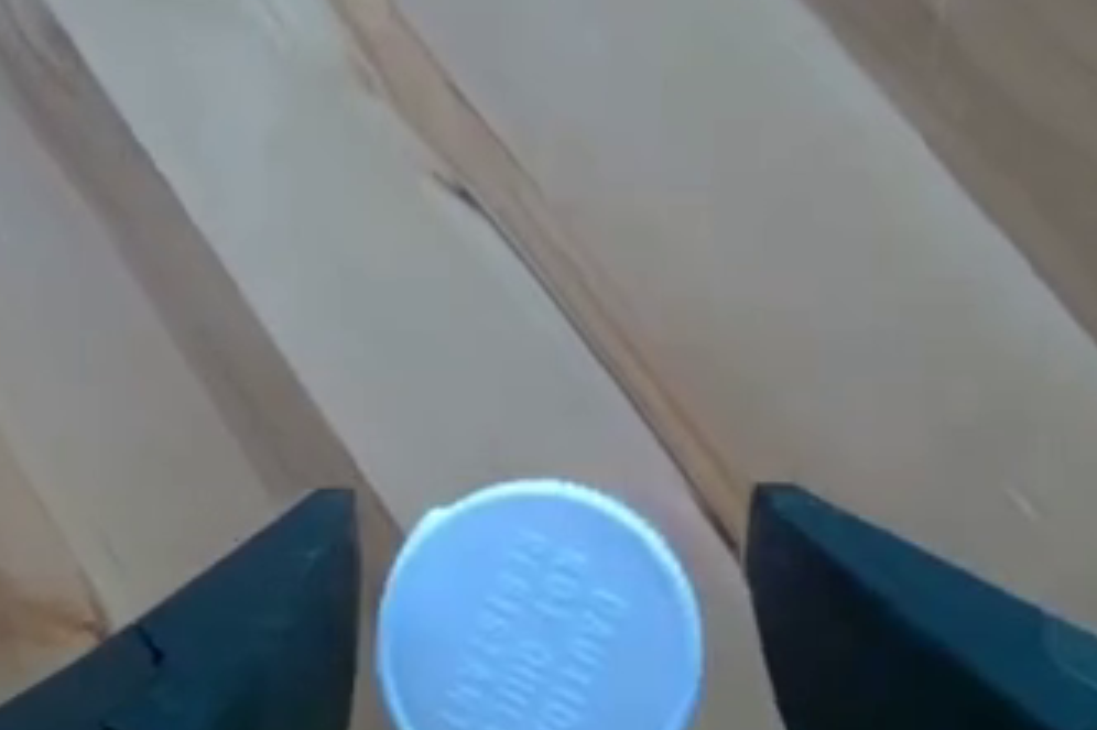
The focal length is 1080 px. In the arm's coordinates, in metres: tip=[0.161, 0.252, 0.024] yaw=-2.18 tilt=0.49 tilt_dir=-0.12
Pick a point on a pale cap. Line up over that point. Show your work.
Pale cap: pixel (540, 649)
Spot straight below the gripper: (573, 529)
Error right in the picture ≈ 0.001 m
Error up in the picture ≈ -0.008 m
Picture right, in the arm's axes = (cos(yaw), sin(yaw)) = (cos(-2.18), sin(-2.18)) = (-0.572, -0.820)
Picture up, in the arm's axes = (-sin(yaw), cos(yaw)) = (0.820, -0.572)
Move = error right × picture right + error up × picture up = 0.001 × (-0.572, -0.820) + (-0.008) × (0.820, -0.572) = (-0.007, 0.004) m
New position = tip + move = (0.161, 0.252) + (-0.007, 0.004) = (0.154, 0.256) m
Length of the move = √((-0.007)² + 0.004²) = 0.008 m
Lined up to begin with (within 0.02 m)? 0.008 < 0.02, so yes
